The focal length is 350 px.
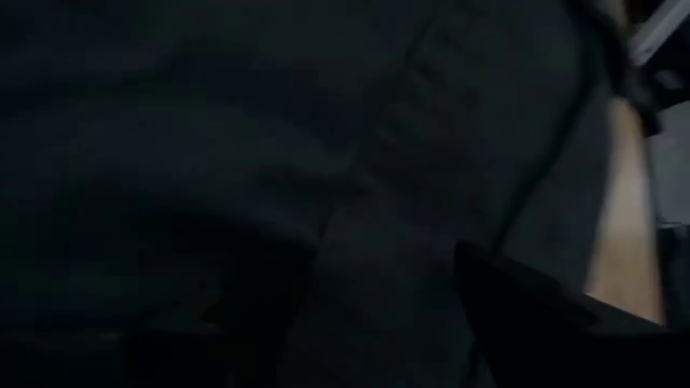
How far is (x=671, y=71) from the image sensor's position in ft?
1.605

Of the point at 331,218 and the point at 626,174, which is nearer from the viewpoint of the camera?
the point at 331,218

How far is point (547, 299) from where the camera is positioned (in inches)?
2.67

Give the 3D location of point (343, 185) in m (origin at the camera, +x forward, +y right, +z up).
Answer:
(0.126, -0.002, 0.004)

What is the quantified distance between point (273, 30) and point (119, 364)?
0.380 feet

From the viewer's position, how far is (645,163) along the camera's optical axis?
33.4cm

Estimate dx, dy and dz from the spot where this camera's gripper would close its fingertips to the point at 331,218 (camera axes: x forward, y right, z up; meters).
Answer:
(0.011, -0.016, 0.012)

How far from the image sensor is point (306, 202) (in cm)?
11.6

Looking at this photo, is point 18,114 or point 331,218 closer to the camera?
point 18,114

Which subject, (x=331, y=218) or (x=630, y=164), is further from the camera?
(x=630, y=164)

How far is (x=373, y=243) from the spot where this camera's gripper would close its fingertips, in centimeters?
1.5

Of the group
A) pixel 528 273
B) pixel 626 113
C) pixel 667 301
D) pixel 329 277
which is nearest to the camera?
pixel 528 273

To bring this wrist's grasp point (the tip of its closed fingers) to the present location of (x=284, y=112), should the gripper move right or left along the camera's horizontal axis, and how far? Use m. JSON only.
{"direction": "left", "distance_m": 0.032}

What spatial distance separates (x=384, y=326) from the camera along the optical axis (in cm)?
11.8

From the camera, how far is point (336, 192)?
0.406ft

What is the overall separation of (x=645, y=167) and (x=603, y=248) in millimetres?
141

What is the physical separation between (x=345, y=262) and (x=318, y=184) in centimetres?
2.8

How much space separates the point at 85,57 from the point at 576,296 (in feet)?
0.441

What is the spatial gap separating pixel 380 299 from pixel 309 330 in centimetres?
2.7

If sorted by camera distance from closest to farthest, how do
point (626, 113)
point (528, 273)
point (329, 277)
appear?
point (528, 273) < point (329, 277) < point (626, 113)

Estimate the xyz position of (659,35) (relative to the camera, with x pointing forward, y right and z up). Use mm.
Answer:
(387, 348, 181)

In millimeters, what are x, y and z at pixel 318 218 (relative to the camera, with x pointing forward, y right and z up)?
(117, -10, -7)

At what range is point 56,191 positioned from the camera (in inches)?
3.27

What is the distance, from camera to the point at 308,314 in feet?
0.354

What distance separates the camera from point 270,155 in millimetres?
113

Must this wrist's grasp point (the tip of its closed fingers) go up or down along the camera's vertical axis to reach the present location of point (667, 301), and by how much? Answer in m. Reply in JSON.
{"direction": "down", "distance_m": 0.065}
